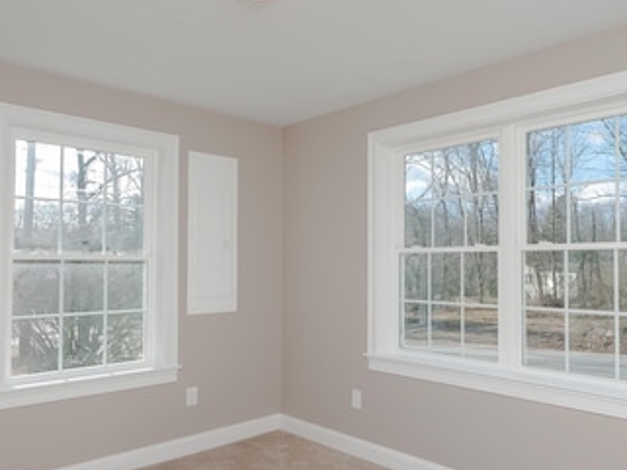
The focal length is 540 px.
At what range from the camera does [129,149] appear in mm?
3932

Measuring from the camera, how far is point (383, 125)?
149 inches

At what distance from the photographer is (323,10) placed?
259cm

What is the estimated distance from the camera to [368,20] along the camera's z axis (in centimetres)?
266

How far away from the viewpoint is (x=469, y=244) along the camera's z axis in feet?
10.9

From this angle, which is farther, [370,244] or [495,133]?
[370,244]

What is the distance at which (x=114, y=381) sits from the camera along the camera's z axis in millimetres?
3625

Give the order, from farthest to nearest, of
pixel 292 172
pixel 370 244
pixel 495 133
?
pixel 292 172 > pixel 370 244 > pixel 495 133

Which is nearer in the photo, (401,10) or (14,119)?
(401,10)

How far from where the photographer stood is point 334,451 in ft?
12.5

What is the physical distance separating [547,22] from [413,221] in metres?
1.56

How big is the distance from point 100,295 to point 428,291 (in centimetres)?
220

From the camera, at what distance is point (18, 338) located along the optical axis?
3402mm

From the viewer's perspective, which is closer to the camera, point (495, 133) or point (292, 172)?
point (495, 133)

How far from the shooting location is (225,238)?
4.24 metres

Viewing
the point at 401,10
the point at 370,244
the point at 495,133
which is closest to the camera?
the point at 401,10

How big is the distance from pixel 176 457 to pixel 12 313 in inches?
56.4

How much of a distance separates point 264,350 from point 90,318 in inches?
52.5

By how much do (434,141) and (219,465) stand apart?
103 inches

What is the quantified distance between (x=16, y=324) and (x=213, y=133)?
73.1 inches

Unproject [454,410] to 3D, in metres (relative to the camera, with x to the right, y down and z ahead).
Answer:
(0.87, 1.08, 3.15)

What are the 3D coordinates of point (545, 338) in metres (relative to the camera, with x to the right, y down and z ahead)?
(1.32, 0.58, 2.86)

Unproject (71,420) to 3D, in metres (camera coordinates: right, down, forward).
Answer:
(-1.49, 1.17, 3.44)
